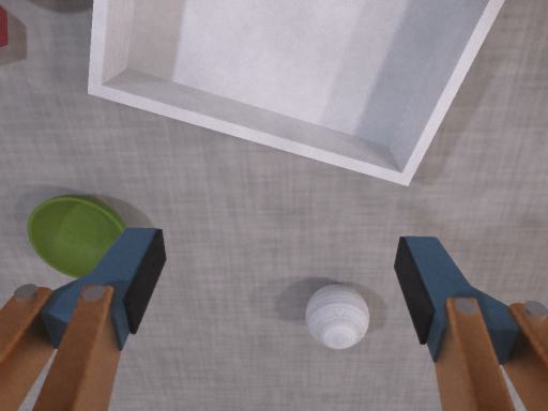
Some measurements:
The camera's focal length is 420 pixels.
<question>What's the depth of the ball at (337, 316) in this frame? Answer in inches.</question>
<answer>Approx. 13.9 inches.</answer>
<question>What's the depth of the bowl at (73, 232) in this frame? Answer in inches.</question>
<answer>Approx. 14.8 inches.</answer>
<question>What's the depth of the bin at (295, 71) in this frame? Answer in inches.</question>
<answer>Approx. 11.7 inches.</answer>
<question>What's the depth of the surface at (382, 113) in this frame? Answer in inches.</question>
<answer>Approx. 12.2 inches.</answer>
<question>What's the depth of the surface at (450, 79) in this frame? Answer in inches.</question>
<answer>Approx. 9.8 inches.</answer>
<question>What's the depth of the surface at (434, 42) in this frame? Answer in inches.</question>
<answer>Approx. 11.2 inches.</answer>
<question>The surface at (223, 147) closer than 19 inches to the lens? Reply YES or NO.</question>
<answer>YES.</answer>
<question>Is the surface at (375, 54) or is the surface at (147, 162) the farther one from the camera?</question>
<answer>The surface at (147, 162).</answer>
